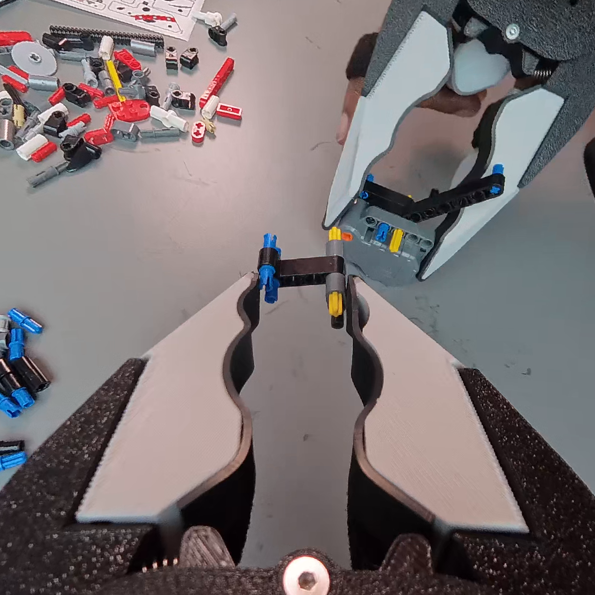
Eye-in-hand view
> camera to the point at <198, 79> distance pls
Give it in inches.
roughly 11.7 inches
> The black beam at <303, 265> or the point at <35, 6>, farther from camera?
the point at <35, 6>
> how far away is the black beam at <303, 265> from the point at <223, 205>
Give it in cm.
roughly 11.3 centimetres
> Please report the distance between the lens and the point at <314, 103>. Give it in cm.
roughly 30.9 centimetres
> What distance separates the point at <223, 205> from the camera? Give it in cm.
roughly 24.7 centimetres
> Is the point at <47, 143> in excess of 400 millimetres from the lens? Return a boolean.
false
